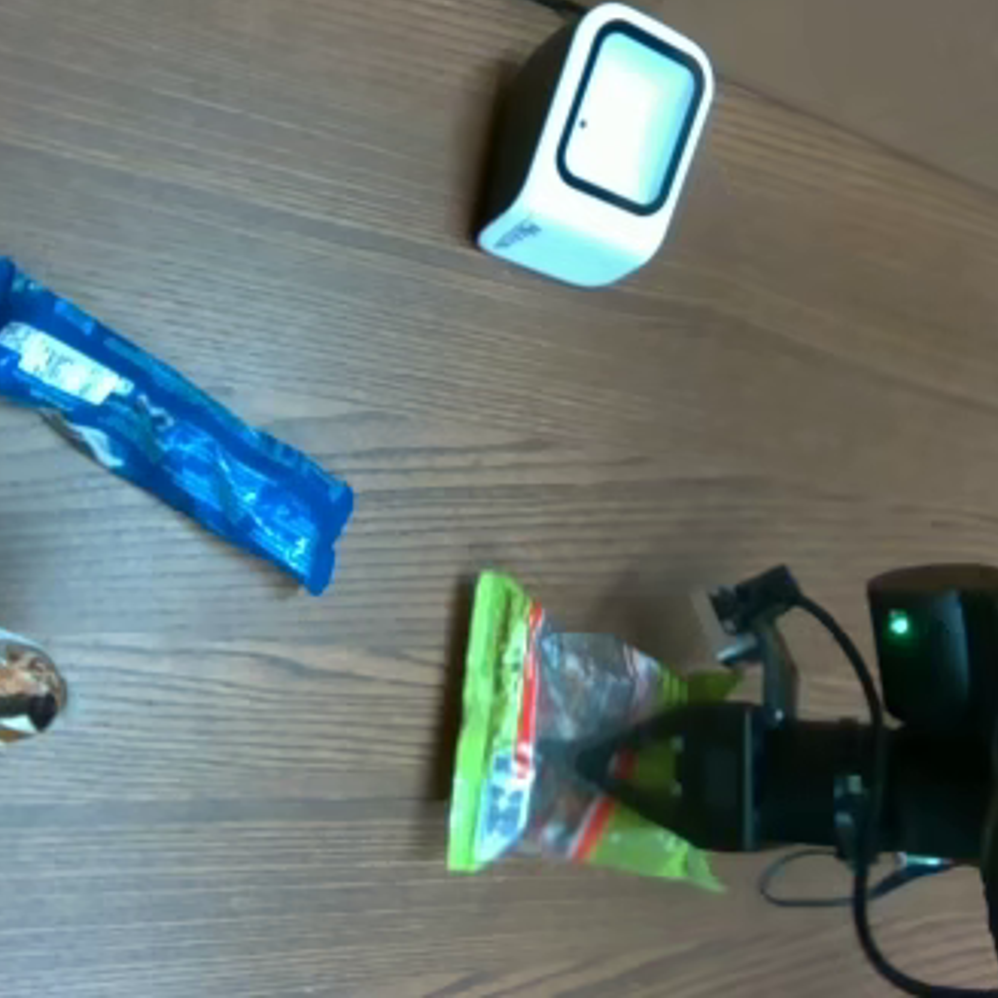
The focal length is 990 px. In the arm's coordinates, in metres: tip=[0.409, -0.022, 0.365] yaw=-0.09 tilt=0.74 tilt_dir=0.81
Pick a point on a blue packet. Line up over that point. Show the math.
Blue packet: pixel (28, 348)
Where the gripper would land: (5, 605)
Gap right in the image ≈ 0.001 m
Gap up in the image ≈ 0.105 m
Image right, in the arm's axes = (cos(yaw), sin(yaw)) = (cos(-0.09), sin(-0.09)) = (0.996, -0.090)
Image up, in the arm's axes = (-sin(yaw), cos(yaw)) = (0.090, 0.996)
Move = gap right * image right + gap up * image up = 0.001 * (0.996, -0.090) + 0.105 * (0.090, 0.996) = (0.010, 0.104) m
New position = tip + move = (0.409, -0.022) + (0.010, 0.104) = (0.419, 0.082) m
Distance to move = sqrt(0.010^2 + 0.104^2) = 0.104 m
Already lined up (within 0.02 m)? 0.104 >= 0.02, so no
